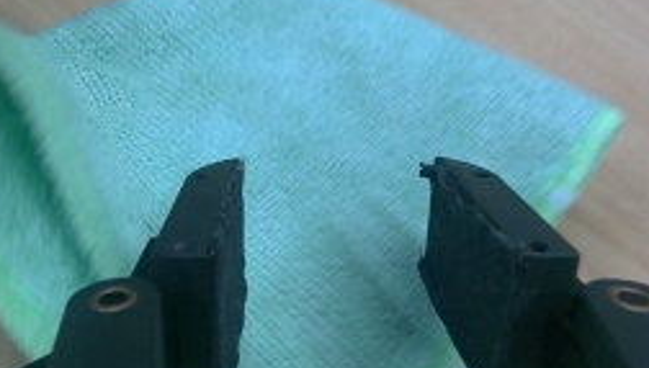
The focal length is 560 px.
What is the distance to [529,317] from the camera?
0.073m

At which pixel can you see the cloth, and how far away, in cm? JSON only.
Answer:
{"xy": [312, 199], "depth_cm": 14.5}

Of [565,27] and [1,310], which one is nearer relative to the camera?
[1,310]

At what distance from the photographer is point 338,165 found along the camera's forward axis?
0.153m

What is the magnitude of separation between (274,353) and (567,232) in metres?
0.085

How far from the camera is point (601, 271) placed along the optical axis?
144mm

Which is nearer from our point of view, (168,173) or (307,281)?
(307,281)

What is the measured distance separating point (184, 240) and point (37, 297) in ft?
0.216

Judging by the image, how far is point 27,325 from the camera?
0.115 m

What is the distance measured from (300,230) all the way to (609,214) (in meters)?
0.083

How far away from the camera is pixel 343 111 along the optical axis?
0.165 metres

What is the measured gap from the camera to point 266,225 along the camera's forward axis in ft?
0.454

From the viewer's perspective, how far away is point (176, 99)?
0.535 feet

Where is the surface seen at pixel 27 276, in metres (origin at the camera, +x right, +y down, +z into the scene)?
(-0.068, 0.021, 0.123)

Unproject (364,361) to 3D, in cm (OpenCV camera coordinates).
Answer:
(0.8, 3.5, 11.3)

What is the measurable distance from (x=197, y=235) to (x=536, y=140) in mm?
96

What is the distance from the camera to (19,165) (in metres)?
0.139

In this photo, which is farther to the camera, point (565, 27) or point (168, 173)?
point (565, 27)
